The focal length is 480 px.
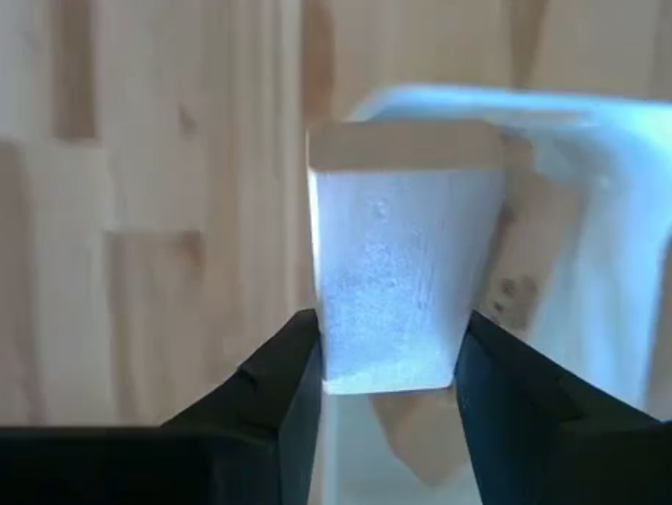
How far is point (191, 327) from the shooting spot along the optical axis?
0.234 metres

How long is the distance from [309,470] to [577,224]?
0.685 feet

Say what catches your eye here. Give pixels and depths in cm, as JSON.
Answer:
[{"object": "plain wood block", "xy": [387, 259], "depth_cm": 8.1}]

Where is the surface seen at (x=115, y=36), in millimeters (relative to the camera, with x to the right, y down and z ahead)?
(-96, -94, 208)

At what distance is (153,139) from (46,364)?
0.119 m

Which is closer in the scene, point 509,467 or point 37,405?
point 509,467

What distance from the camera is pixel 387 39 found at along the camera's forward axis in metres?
0.221

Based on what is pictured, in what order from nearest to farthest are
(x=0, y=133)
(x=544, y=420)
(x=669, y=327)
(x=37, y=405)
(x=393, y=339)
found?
1. (x=544, y=420)
2. (x=393, y=339)
3. (x=0, y=133)
4. (x=37, y=405)
5. (x=669, y=327)

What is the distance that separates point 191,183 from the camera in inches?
8.75

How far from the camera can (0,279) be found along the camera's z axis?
0.219 m

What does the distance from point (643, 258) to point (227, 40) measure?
0.730 ft

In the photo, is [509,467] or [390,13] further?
[390,13]

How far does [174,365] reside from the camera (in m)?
0.236

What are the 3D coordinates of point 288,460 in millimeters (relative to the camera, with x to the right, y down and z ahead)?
(-7, 30, 68)

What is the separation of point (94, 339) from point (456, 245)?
207mm

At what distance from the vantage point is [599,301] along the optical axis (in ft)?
0.804

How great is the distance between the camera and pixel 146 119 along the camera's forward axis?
0.706ft

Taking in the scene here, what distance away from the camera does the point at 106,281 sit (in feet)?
0.739
